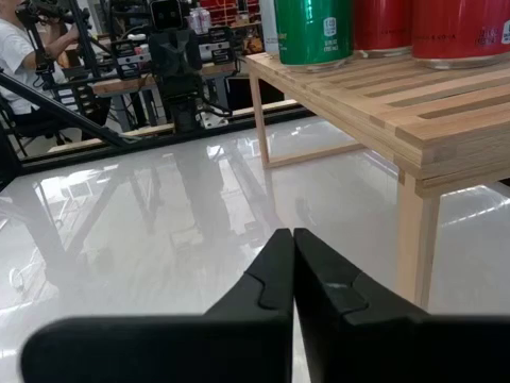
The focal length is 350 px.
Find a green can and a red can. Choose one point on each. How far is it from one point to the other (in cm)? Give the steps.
Green can: pixel (315, 20), depth ≈ 27.2 cm
Red can: pixel (383, 16), depth ≈ 29.6 cm
Gap in the image plane ≈ 6.5 cm
Depth gap = 29.6 - 27.2 = 2.4 cm
Total distance = √(gap in the image plane² + depth gap²) = √(6.5² + 2.4²) = 6.9 cm
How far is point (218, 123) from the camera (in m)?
0.77
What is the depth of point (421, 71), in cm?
23.9
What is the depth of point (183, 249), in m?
0.39
